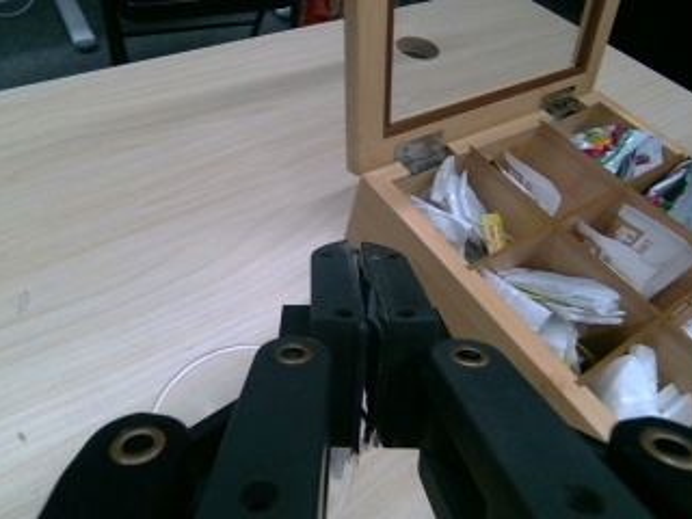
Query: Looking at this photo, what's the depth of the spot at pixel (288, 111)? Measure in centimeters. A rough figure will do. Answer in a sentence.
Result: Measured from the camera, the spot at pixel (288, 111) is 42 cm away.
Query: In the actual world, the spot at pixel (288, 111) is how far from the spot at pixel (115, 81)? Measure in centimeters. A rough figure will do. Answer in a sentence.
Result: From the spot at pixel (288, 111) to the spot at pixel (115, 81) it is 16 cm.
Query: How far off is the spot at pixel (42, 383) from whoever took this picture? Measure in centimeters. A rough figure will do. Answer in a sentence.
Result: The camera's distance to the spot at pixel (42, 383) comes out to 24 cm.
